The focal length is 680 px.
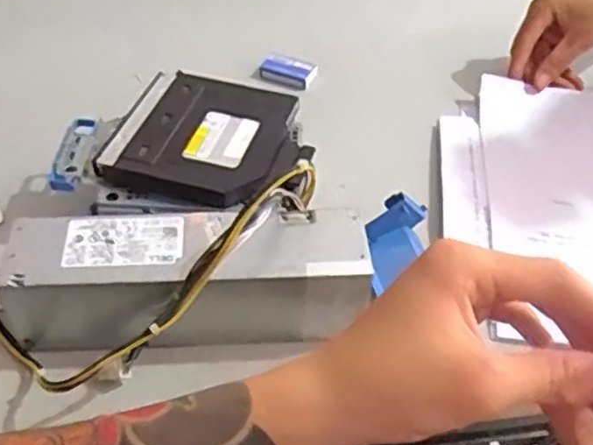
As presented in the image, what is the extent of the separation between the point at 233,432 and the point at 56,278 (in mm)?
209

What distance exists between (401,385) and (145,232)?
250 millimetres

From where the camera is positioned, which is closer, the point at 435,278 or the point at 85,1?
the point at 435,278

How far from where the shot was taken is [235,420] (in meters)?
0.266

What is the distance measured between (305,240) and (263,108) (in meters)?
0.144

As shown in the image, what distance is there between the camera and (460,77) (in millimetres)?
737

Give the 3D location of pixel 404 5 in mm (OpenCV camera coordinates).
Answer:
(149, -301, 961)

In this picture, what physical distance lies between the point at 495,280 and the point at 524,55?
475 millimetres

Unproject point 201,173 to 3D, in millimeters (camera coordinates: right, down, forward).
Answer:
(-72, -37, 517)

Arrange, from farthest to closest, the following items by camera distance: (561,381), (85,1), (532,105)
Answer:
1. (85,1)
2. (532,105)
3. (561,381)

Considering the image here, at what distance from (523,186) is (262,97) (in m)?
0.235

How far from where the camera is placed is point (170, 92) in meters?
0.580

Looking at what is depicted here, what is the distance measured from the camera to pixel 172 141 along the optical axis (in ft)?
1.756

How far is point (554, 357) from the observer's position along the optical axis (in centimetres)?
25.9

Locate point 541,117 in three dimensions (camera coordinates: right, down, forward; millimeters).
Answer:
(233, -99, 661)

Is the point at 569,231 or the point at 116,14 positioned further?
the point at 116,14

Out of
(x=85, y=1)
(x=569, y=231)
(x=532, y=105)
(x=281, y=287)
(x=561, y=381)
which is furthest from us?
(x=85, y=1)

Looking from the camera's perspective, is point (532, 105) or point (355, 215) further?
point (532, 105)

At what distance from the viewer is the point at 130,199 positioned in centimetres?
51.2

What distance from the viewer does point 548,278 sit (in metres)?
0.267

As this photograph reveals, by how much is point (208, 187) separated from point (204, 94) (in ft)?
0.369

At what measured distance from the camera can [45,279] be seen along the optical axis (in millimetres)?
424

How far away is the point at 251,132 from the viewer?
0.550m
